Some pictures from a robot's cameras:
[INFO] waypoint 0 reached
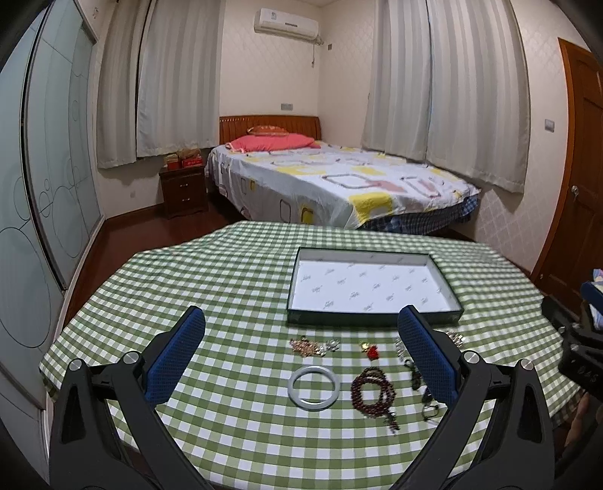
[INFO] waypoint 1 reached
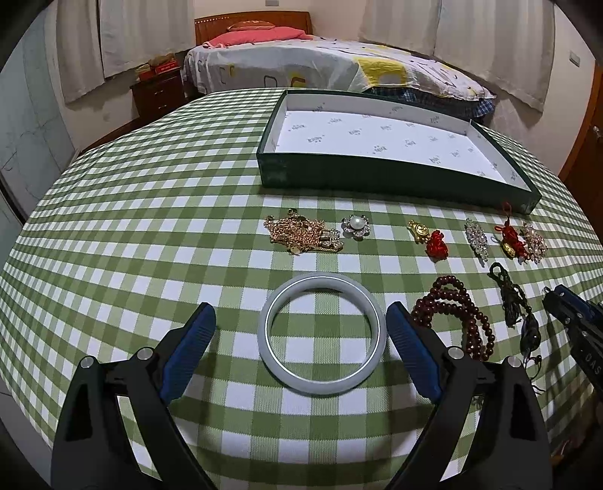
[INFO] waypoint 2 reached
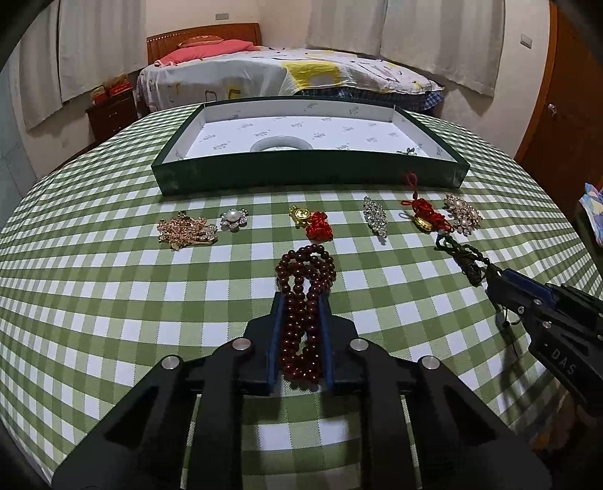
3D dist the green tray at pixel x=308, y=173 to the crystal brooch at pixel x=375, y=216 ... 7 cm
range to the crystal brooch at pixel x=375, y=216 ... 18 cm
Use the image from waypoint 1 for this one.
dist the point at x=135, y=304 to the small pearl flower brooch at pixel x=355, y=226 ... 17 cm
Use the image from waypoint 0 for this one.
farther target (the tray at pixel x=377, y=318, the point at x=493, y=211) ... The point at x=493, y=211
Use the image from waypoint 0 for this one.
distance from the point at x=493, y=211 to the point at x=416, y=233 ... 101 cm
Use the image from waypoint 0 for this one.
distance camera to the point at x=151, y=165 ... 199 cm
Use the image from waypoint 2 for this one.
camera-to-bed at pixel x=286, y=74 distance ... 48 cm
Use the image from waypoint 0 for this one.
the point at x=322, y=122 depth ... 286 cm
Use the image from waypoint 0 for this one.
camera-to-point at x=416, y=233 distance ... 109 cm
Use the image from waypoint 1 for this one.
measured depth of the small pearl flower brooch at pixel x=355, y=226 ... 17 cm
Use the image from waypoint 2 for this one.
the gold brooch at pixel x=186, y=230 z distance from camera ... 16 cm
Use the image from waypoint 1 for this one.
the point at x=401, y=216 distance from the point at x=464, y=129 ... 31 cm
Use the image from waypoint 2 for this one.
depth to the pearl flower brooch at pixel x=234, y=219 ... 17 cm
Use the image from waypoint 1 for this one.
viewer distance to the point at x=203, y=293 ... 14 cm
